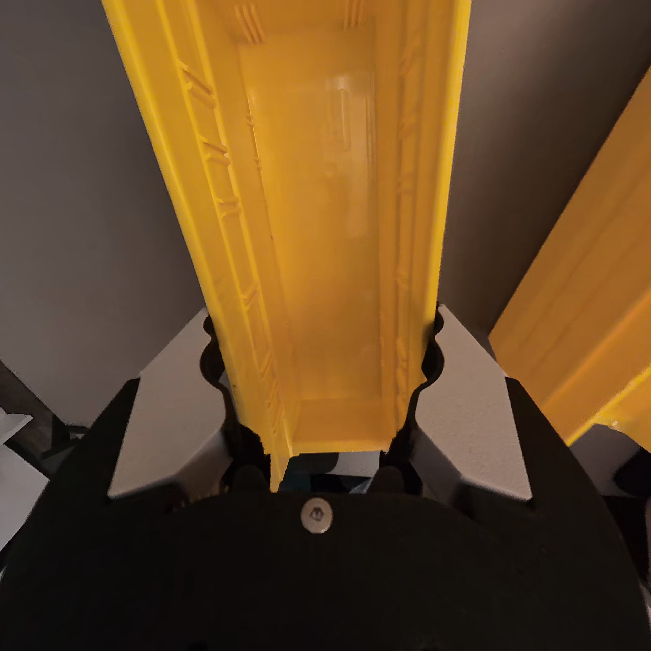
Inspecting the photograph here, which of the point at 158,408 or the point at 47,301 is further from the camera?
the point at 47,301

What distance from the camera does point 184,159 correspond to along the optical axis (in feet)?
0.34

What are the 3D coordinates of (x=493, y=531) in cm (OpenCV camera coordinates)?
(3.1, 3.9, 5.1)

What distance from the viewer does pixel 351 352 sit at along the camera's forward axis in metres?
0.24

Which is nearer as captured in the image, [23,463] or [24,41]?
[24,41]

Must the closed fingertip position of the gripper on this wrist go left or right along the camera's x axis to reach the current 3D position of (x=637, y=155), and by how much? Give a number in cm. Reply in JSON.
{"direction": "right", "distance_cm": 16.7}

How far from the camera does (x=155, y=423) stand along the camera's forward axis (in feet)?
0.23

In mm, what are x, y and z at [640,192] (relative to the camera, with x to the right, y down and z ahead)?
(160, -68, 139)

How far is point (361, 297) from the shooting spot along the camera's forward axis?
0.699 feet

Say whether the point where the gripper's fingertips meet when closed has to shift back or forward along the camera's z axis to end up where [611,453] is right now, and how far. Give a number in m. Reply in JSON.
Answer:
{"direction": "forward", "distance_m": 0.195}

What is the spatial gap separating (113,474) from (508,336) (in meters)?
0.27

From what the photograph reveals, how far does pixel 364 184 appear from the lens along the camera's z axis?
6.91 inches

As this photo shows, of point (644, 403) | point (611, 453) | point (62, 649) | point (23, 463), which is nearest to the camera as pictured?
point (62, 649)

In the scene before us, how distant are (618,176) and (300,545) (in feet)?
0.77

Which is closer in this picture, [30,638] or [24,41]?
[30,638]

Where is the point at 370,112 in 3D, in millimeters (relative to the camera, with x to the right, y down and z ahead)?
(26, -122, 157)

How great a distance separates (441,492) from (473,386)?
3.2 centimetres

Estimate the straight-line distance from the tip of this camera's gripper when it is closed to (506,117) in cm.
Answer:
16.9

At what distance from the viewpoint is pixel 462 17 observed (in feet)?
0.26

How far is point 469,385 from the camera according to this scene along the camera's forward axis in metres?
0.08

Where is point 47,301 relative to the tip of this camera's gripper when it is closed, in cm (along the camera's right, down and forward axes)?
(-31.1, -1.2, 15.3)

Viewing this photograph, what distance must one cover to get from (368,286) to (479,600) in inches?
7.17

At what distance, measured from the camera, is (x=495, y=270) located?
23.2 cm

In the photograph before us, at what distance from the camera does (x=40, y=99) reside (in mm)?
197

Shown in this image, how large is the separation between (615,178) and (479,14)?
12.0 cm

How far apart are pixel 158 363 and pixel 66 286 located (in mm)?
302

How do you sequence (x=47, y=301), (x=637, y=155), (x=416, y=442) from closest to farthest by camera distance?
(x=416, y=442) < (x=637, y=155) < (x=47, y=301)
